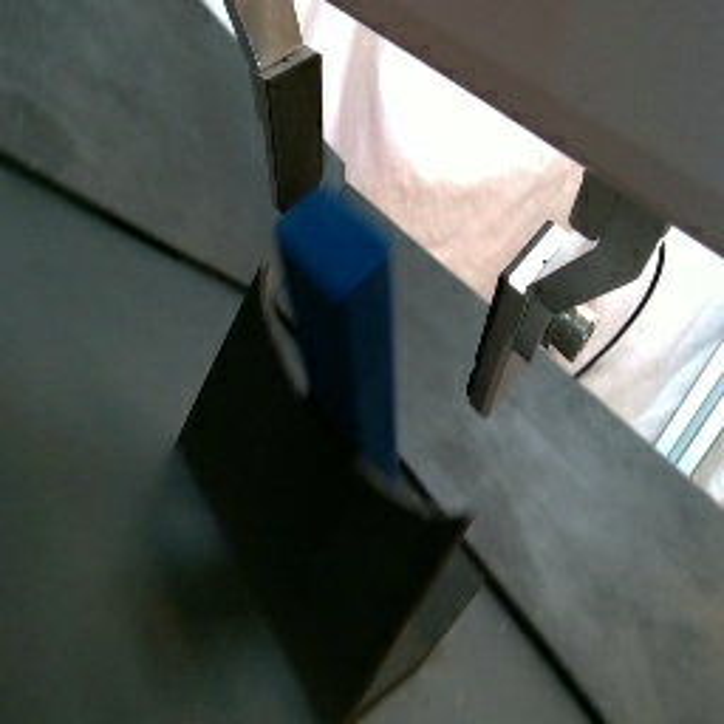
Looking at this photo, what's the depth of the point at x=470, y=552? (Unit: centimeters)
35.0

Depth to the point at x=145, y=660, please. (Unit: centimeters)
12.4

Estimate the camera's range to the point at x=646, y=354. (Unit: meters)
0.508

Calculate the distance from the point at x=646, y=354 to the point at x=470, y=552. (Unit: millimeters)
317

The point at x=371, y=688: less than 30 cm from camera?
yes

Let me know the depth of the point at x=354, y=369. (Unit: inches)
5.3

